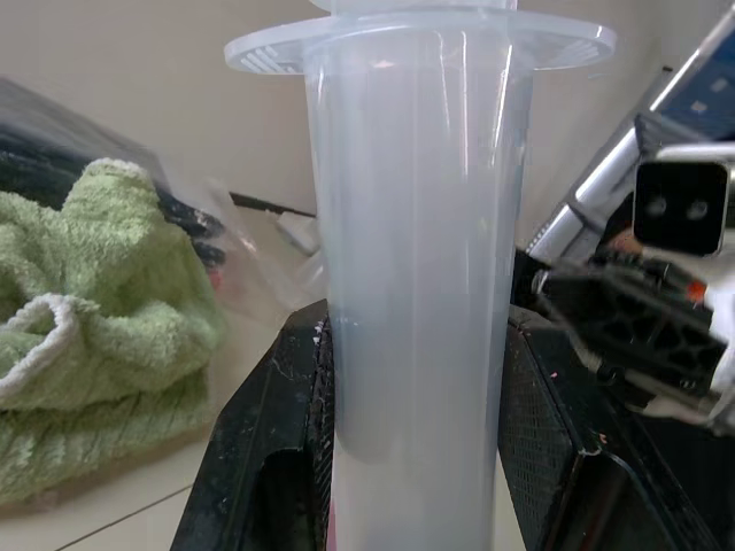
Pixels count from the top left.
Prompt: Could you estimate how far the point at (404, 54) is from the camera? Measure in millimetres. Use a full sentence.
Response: The point at (404, 54) sits 68 millimeters from the camera.

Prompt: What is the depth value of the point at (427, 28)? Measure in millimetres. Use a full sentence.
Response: The distance between the lens and the point at (427, 28) is 67 millimeters.

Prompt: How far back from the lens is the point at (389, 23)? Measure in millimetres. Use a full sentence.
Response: From the viewpoint of this photo, the point at (389, 23) is 67 millimeters away.

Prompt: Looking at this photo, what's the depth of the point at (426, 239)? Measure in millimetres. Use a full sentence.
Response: The camera is separated from the point at (426, 239) by 74 millimeters.

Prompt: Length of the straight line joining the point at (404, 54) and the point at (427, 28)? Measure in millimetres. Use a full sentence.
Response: Measured in 3D, the distance from the point at (404, 54) to the point at (427, 28) is 5 millimeters.

